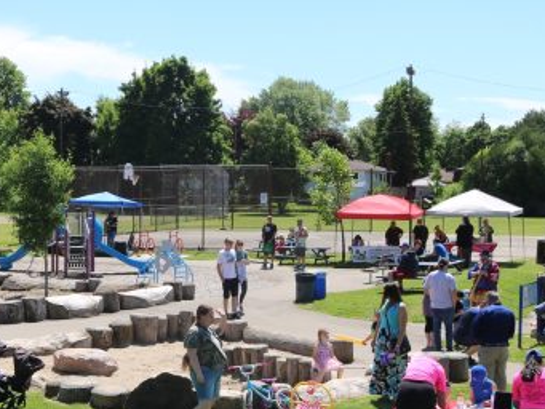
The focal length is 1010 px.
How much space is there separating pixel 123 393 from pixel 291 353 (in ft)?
16.5

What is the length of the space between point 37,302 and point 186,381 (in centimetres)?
854

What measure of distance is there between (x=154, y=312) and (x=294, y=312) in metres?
3.21

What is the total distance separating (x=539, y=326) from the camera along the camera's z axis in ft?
59.8

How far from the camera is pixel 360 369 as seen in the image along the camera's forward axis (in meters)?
16.7

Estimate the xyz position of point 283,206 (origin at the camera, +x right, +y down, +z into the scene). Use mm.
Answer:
(694, 173, 67522)

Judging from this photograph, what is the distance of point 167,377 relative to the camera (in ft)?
43.0

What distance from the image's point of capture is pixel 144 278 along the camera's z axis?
28.2 metres

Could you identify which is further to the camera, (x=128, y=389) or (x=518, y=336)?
(x=518, y=336)

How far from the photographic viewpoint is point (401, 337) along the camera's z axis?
1349 centimetres

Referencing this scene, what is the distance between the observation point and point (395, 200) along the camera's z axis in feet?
105

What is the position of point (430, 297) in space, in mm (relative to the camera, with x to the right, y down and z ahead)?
(2550, 1531, 16838)

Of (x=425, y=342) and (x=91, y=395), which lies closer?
(x=91, y=395)

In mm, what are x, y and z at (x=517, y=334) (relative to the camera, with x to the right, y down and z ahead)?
(4611, 2491, 19860)

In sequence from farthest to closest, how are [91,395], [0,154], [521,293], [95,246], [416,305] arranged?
[0,154] > [95,246] > [416,305] > [521,293] > [91,395]

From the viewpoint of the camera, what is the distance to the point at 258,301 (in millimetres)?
24843

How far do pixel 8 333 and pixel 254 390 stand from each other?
7.14 m

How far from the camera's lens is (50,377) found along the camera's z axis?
606 inches

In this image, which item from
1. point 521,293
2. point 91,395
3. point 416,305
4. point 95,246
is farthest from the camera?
point 95,246

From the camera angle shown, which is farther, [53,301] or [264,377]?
[53,301]

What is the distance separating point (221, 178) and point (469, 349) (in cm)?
3470

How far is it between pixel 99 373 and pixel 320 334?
3.76 m

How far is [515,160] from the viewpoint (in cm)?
7292
